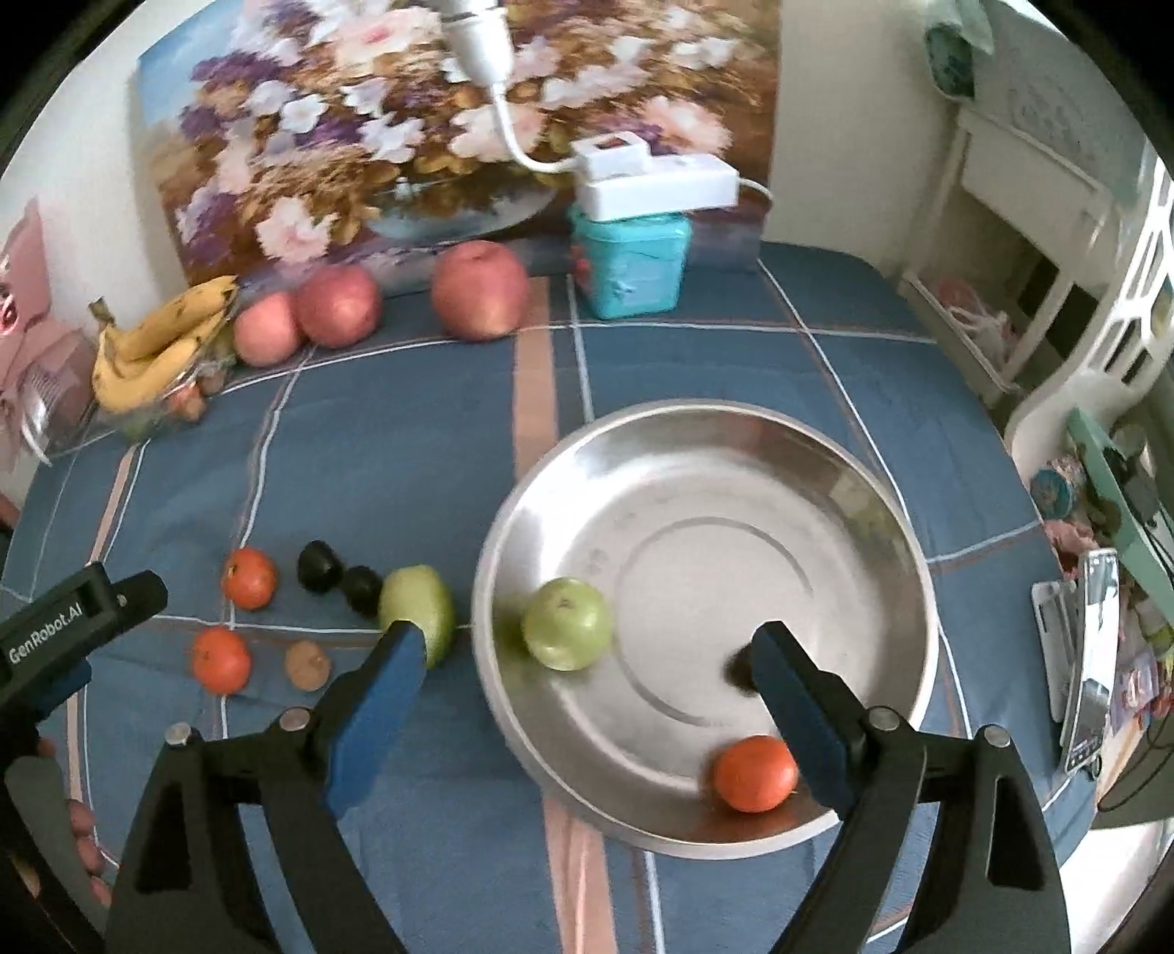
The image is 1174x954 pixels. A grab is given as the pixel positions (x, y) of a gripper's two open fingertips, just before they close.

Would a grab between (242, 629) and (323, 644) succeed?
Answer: No

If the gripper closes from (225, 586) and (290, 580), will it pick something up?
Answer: Yes

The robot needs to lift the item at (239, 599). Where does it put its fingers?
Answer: [[239, 618], [270, 547]]

